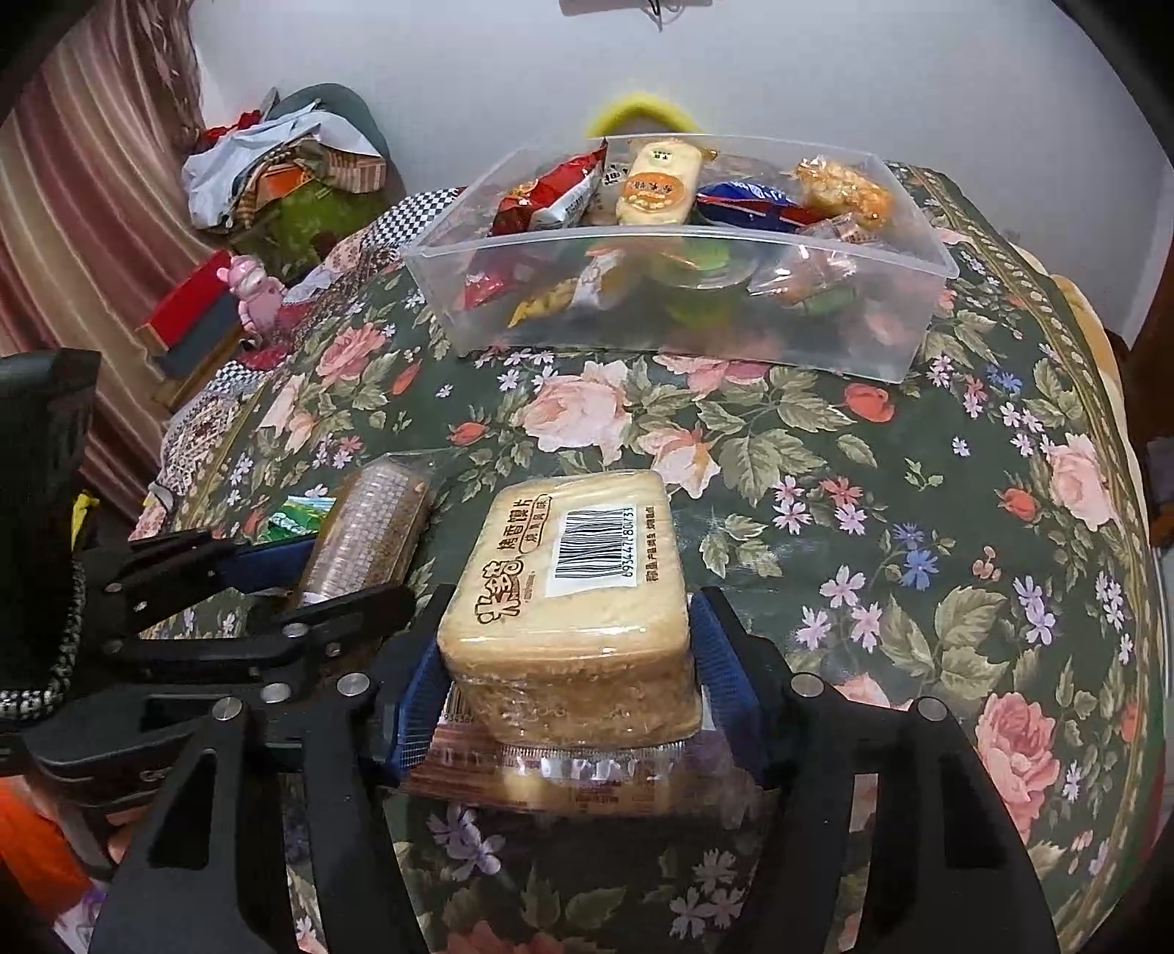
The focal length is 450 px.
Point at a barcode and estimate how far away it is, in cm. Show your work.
Location: (596, 544)
Endpoints: (558, 543), (635, 543)
Apparent size = 635 - 558 = 77 px
Physical size: about 1.9 cm
Depth = focal length * physical size / apparent size = 450 * 1.9 / 77 = 11.1 cm
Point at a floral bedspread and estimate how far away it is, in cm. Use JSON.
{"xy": [943, 534], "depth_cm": 12.4}
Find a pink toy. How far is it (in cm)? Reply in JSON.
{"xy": [258, 293], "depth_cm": 73.5}
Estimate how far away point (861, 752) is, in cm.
5.8
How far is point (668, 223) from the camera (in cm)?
17.3
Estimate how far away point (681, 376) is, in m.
0.197
